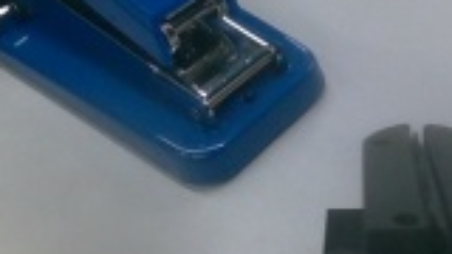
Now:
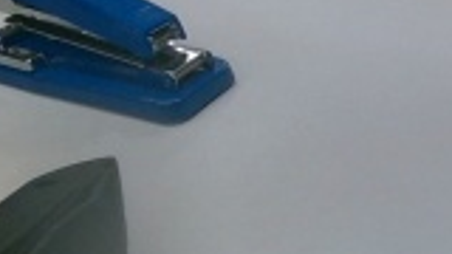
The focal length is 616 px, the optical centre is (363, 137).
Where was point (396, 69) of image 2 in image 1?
out of view
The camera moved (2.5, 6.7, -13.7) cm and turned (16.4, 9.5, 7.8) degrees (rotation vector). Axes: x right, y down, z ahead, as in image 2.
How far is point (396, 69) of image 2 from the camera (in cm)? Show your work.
Match in image 1: out of view, so can't triangulate
Estimated depth: about 31.3 cm
